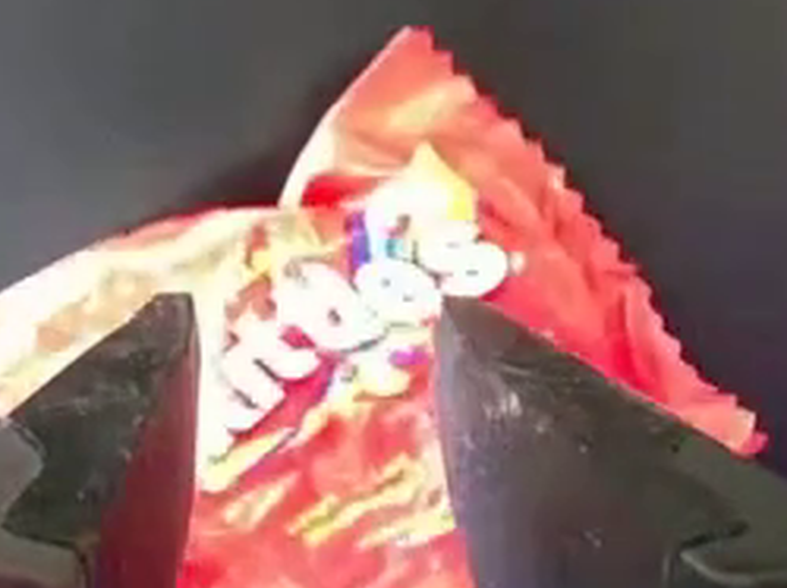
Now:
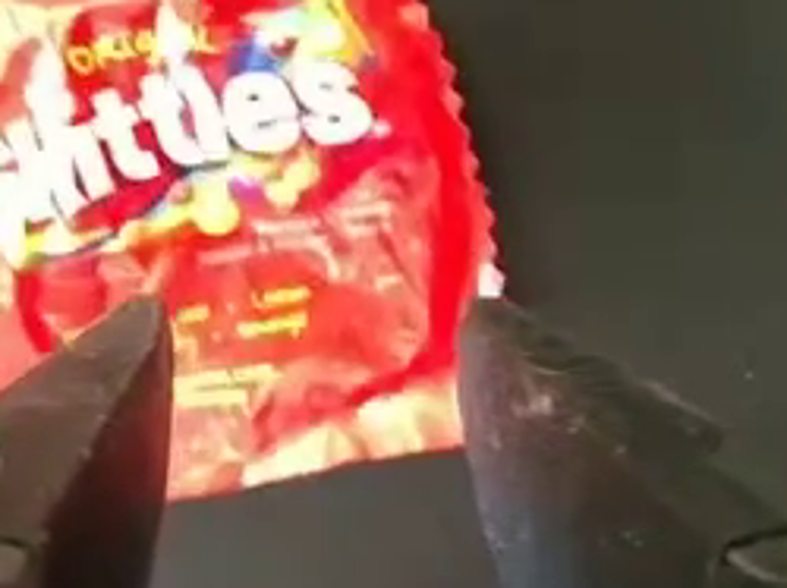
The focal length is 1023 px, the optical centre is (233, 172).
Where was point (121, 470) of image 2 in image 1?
on the gripper
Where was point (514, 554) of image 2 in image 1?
on the gripper
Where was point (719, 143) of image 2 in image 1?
out of view
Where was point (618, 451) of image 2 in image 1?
on the gripper
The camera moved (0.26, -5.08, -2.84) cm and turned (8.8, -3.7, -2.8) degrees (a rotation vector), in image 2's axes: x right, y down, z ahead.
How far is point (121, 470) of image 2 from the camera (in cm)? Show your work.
Same point in image 1: it moves with the camera, so can't triangulate
Depth by eye ≈ 7.4 cm
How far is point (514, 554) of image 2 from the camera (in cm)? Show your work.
Same point in image 1: it moves with the camera, so can't triangulate
Depth by eye ≈ 8.9 cm
